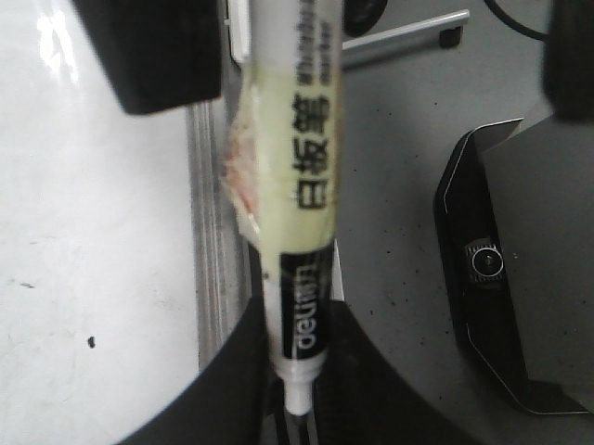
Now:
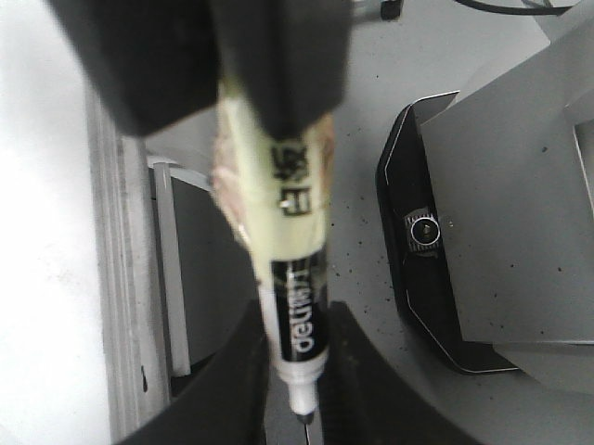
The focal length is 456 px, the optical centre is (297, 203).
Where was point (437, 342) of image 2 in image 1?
[500, 379]
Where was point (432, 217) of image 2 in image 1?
[494, 248]
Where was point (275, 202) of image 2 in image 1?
moved
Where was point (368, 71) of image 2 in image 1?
[427, 99]
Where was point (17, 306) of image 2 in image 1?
[129, 328]
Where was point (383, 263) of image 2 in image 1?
[441, 294]
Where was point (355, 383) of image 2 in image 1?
on the gripper
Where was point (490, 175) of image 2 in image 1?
[559, 207]
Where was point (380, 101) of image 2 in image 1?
[439, 128]
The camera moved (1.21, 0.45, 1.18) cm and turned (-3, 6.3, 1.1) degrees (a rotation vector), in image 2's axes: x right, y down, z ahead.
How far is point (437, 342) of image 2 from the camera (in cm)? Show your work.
In image 1: (500, 379)
Lens distortion: small
Corrected for the turn = (500, 379) rotated by (3, -6.3, -1.1) degrees = (442, 342)
Disparity in x = 442 - 437 = 5 px, too small to triangulate
Estimated depth: about 88.7 cm
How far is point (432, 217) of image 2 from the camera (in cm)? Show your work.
In image 1: (494, 248)
Lens distortion: small
Corrected for the turn = (494, 248) rotated by (3, -6.3, -1.1) degrees = (437, 220)
Disparity in x = 437 - 432 = 5 px, too small to triangulate
Estimated depth: about 82.4 cm
